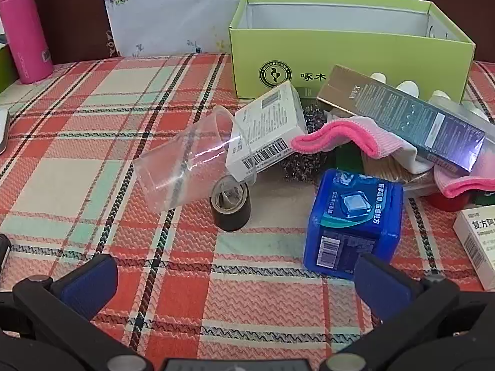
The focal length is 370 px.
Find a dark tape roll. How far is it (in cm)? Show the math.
Location: (231, 202)
Edge pixels: (226, 176), (235, 231)
Apparent span = √((235 - 226)² + (231 - 176)²) = 56 px
Actual span ≈ 4.5 cm
Distance from the camera = focal length × actual span / apparent span = 370 × 4.5 / 56 = 29.7 cm
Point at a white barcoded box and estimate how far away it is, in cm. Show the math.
Location: (269, 130)
Edge pixels: (226, 160), (301, 105)
Apparent span = √((301 - 226)² + (160 - 105)²) = 93 px
Actual span ≈ 7.6 cm
Distance from the camera = focal length × actual span / apparent span = 370 × 7.6 / 93 = 30.2 cm
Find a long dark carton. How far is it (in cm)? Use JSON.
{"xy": [404, 115], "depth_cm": 27.5}
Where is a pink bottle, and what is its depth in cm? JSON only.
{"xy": [21, 25], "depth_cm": 48.5}
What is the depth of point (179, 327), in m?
0.218
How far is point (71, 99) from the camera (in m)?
0.461
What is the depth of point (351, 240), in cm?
21.2
